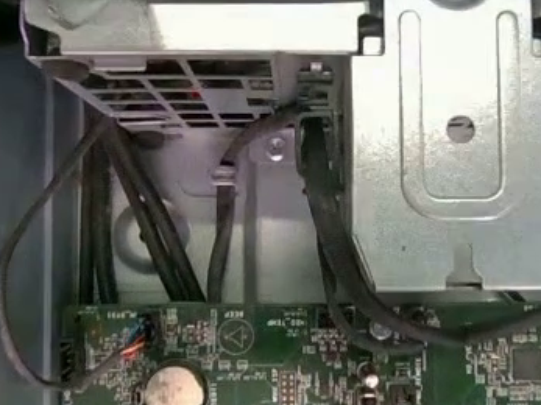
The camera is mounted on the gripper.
How far from the camera would you say point (290, 214) is? No need to be exact.
23 centimetres
Check whether the coin battery near (170, 393) lies at a greater depth than point (262, 58). True or false?
true
How far apart, point to point, are the metal drive cage near (456, 109) and the coin battery near (170, 393)? No need to be exact.
13 centimetres
How far do you reckon point (250, 396) is from point (521, 17)? No need to be exact.
15 centimetres
How far back from the metal drive cage near (456, 109) is point (250, 396) along the optical axis? No need to be exact.
8 centimetres
Find the distance between point (30, 106) and the camera. No need to be exact.
20 centimetres
does point (521, 17) sit further than 8 centimetres away from the lens
True or false?
true
